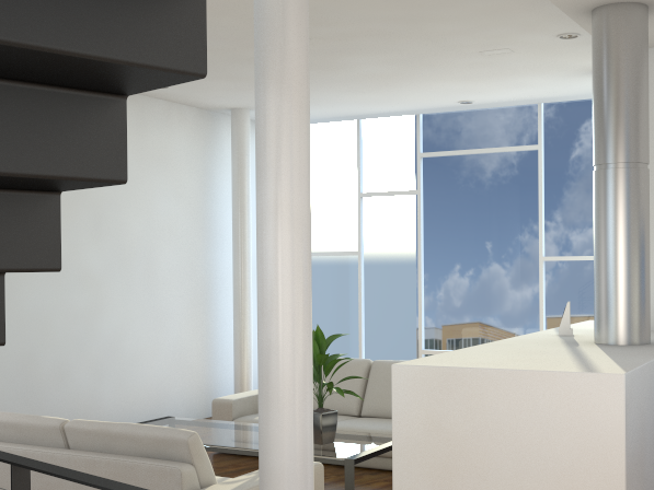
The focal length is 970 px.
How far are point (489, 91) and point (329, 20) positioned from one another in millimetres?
2315

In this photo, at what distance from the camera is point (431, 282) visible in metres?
7.89

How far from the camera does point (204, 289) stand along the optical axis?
7545mm

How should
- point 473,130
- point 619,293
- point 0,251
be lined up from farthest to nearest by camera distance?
point 473,130 → point 619,293 → point 0,251

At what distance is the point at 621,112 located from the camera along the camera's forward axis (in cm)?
384

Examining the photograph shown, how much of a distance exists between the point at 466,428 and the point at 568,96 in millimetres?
4648

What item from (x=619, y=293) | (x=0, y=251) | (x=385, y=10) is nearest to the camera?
(x=0, y=251)

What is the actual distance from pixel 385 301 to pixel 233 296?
132 centimetres

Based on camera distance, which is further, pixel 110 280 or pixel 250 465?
pixel 110 280

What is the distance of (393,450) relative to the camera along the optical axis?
3.16 m

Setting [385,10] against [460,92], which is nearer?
[385,10]

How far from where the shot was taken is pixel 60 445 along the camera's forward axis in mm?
3900

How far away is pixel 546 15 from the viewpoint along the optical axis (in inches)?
191

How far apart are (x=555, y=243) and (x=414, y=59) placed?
2269 mm

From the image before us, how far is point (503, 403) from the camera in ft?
9.81

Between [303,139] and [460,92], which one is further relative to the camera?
[460,92]

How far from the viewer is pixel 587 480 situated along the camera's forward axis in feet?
9.39

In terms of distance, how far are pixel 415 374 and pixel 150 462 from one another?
111 cm

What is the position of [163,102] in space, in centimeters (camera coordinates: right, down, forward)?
(-119, -105, 716)

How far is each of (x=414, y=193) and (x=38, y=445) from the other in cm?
458

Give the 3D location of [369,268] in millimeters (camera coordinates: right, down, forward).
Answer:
(360, 199, 8162)

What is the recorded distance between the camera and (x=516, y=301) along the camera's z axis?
7.55 meters

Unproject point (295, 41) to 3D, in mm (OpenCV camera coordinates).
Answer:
(-84, -538, 2582)
